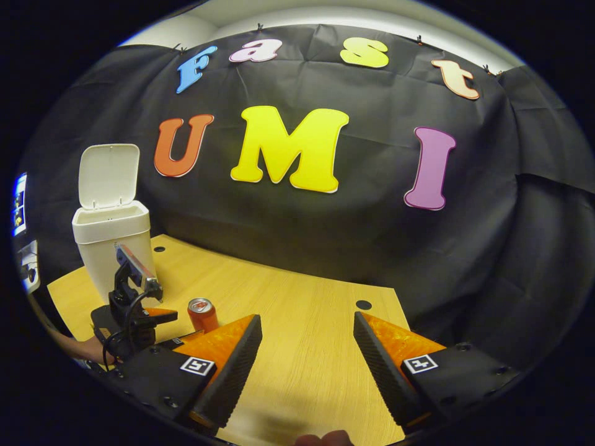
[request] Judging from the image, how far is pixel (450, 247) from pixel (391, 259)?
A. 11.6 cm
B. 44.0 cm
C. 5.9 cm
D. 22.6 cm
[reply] D
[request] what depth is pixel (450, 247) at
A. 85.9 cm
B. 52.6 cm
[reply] B
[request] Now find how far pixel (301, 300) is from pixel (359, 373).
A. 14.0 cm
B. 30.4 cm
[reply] B
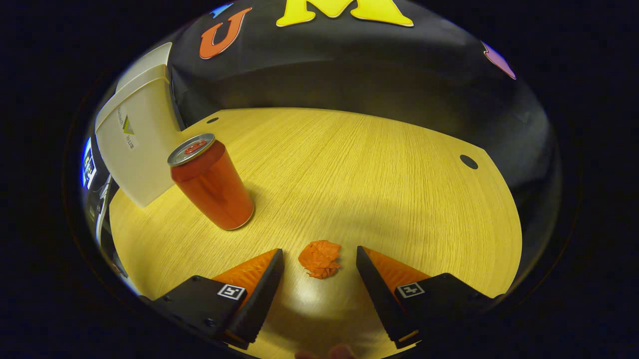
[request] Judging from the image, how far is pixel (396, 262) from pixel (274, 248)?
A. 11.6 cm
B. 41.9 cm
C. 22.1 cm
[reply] A
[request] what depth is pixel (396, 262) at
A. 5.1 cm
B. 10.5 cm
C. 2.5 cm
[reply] B
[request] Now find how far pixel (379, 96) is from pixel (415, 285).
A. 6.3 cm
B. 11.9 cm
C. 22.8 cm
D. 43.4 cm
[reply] D
